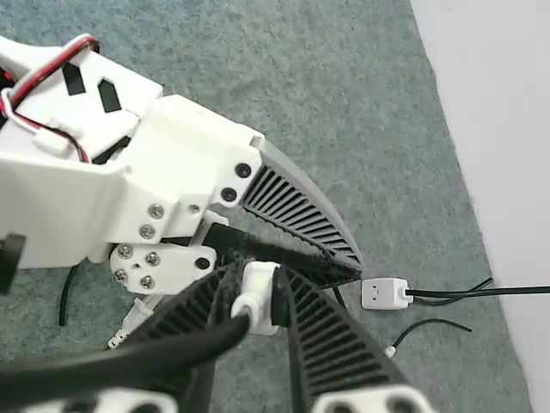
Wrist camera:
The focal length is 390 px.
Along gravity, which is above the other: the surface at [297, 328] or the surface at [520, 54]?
The surface at [297, 328].

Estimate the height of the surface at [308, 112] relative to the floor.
Around 0.000 m.

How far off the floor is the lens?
Around 0.335 m.

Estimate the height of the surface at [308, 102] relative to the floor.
Around 0.000 m.

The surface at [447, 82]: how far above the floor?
Around 0.017 m.

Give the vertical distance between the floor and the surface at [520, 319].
Around 0.015 m.

